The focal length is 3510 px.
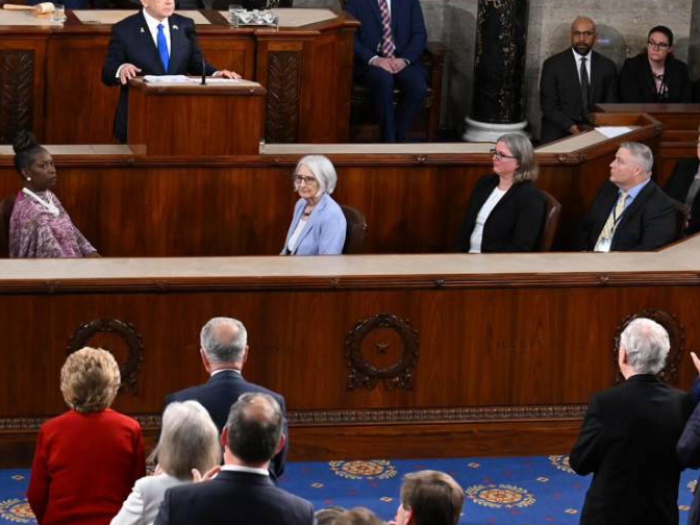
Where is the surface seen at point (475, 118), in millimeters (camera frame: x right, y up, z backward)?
(899, 1034, -25200)

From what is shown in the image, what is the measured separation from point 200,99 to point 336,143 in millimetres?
3469

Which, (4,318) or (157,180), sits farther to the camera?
(157,180)

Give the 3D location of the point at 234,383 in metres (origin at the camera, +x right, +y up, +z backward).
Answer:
(-0.36, -0.38, -11.08)

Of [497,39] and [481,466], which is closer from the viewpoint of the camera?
[481,466]

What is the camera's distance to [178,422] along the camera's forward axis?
9769 millimetres

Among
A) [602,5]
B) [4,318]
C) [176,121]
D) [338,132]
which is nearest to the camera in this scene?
[4,318]

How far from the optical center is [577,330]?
15.8 metres

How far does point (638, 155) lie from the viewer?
1727 cm

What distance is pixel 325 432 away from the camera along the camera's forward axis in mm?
15426

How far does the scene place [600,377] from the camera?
52.1ft

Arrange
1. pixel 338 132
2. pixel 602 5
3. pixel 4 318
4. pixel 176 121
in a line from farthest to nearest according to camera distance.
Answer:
pixel 602 5, pixel 338 132, pixel 176 121, pixel 4 318

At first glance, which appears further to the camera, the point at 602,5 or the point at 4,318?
the point at 602,5

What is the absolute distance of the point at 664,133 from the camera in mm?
21466

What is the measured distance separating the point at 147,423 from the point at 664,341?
4572 millimetres

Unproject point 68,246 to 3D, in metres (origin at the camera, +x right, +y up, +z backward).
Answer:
(-1.29, 0.07, -16.12)

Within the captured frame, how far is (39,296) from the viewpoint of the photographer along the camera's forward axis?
580 inches

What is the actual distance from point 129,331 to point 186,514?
19.1 feet

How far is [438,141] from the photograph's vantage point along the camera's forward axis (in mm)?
25650

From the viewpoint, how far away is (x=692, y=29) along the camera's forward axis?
26.2 m

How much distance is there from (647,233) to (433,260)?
5.66 ft

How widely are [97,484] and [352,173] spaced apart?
300 inches

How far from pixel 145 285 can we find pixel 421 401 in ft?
4.89
